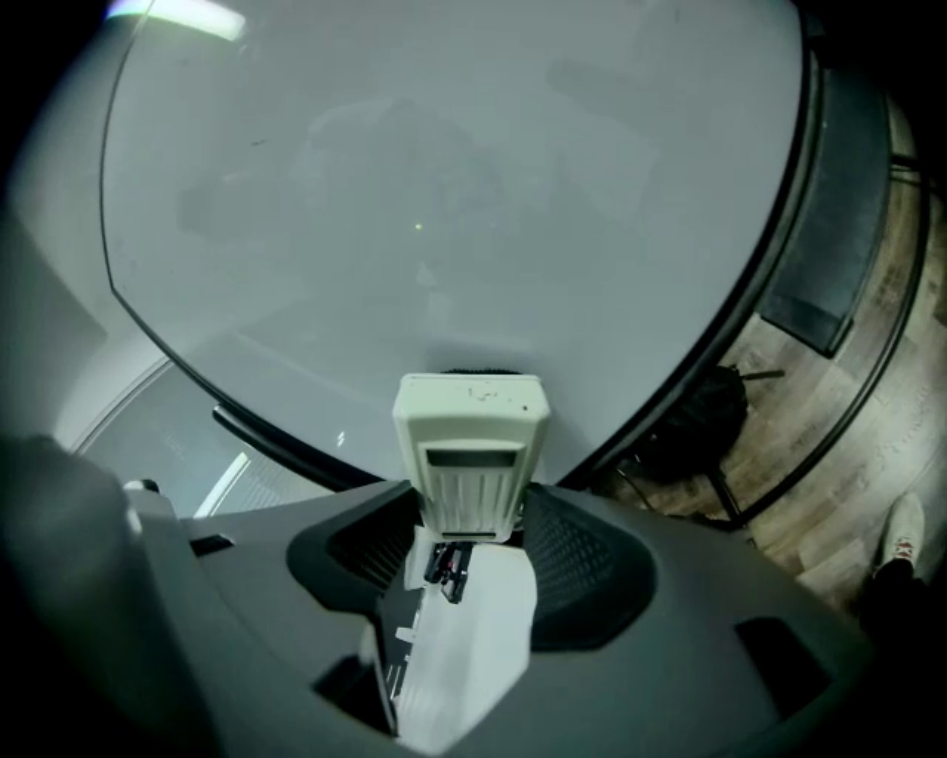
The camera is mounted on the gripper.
### I'd like to know the width of the eraser. In mm, please.
49 millimetres or so.

### Give the 3D distance separating the eraser at [471, 431] and the whiteboard at [443, 178]. In mm, please.
Looks like 84 millimetres.

